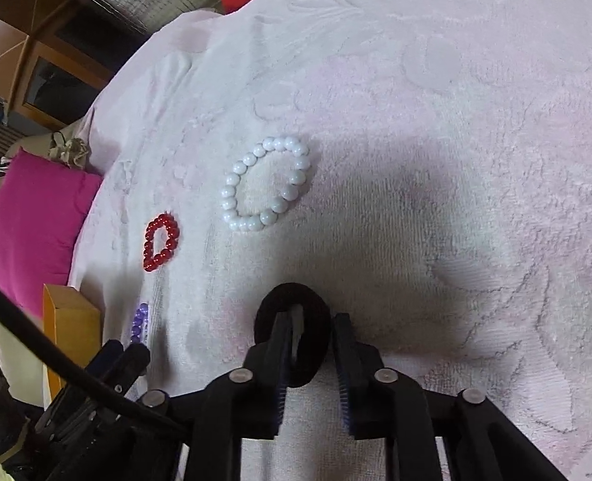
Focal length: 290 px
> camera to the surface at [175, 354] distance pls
About 191 millimeters from the camera.
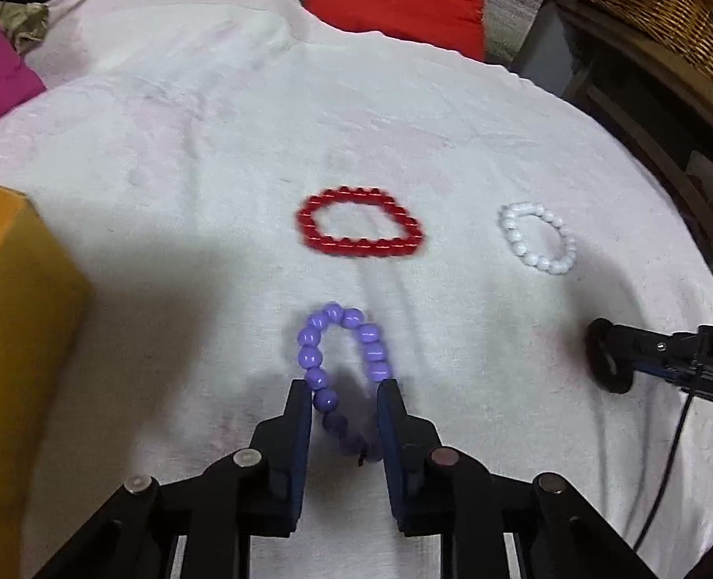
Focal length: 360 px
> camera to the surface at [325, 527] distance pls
About 109 millimeters from the camera.
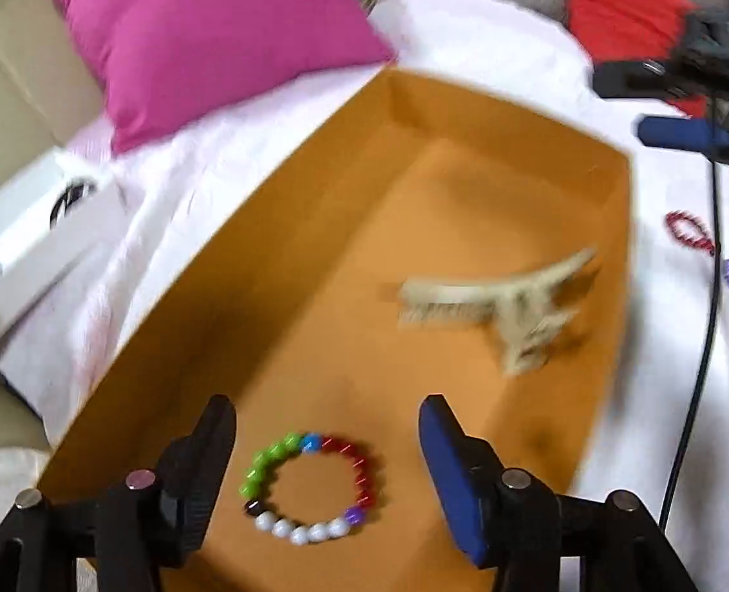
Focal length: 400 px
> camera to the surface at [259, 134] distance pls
About 333 millimeters from the camera.
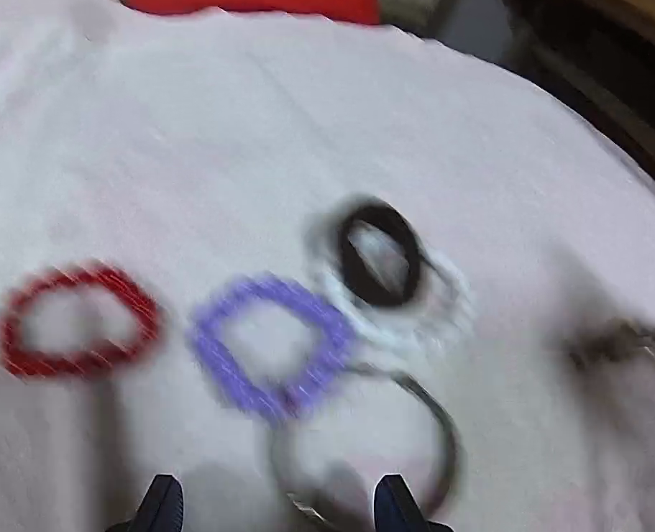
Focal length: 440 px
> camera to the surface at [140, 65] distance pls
About 323 millimeters from the camera.
